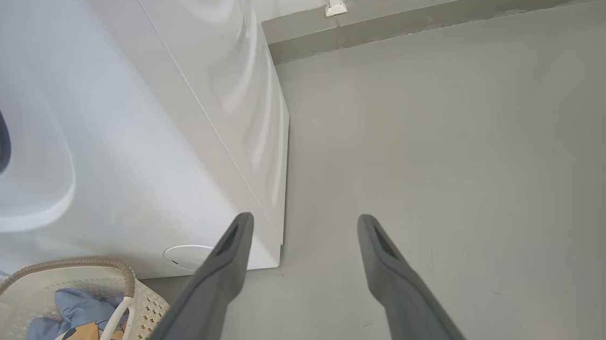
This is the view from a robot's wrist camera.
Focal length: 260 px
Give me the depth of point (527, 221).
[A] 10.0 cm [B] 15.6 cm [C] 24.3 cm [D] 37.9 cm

[D] 37.9 cm

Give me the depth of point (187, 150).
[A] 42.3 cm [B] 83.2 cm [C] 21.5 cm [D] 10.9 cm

[C] 21.5 cm

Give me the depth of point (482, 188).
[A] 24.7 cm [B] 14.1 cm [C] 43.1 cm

[C] 43.1 cm

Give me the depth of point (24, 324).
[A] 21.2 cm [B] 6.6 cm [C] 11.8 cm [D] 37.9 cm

[D] 37.9 cm

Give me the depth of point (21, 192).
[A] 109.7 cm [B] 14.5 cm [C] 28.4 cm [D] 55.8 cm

[C] 28.4 cm

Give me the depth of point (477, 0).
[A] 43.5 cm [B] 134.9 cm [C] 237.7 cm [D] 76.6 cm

[D] 76.6 cm

